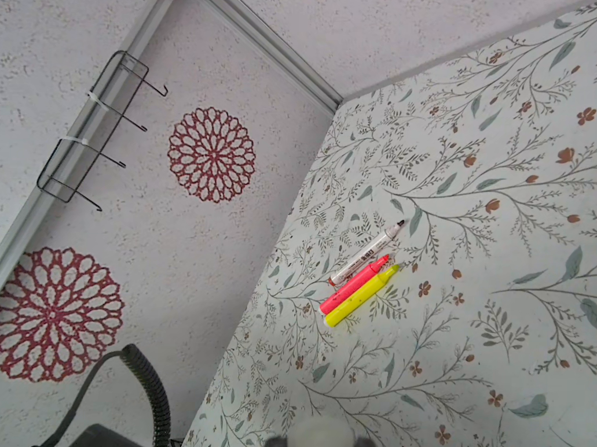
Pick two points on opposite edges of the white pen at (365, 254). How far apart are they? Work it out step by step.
True span ≈ 12.7 cm
Edges: (332, 285), (404, 220)
Apparent span = √((404 - 332)² + (285 - 220)²) = 97 px
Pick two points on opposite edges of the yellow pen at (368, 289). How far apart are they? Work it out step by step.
True span ≈ 11.6 cm
Edges: (327, 324), (397, 265)
Apparent span = √((397 - 327)² + (324 - 265)²) = 92 px
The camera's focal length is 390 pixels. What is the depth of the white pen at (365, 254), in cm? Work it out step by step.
Depth = focal length · true span / apparent span = 390 · 12.7 / 97 = 51.1 cm
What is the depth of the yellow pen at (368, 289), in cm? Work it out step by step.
Depth = focal length · true span / apparent span = 390 · 11.6 / 92 = 49.2 cm
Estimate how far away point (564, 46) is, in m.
0.413
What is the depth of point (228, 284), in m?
0.789
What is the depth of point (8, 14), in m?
0.581
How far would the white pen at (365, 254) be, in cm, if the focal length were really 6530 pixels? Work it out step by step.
Depth = focal length · true span / apparent span = 6530 · 12.7 / 97 = 855.0 cm
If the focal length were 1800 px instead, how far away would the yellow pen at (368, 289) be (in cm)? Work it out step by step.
Depth = focal length · true span / apparent span = 1800 · 11.6 / 92 = 227.0 cm
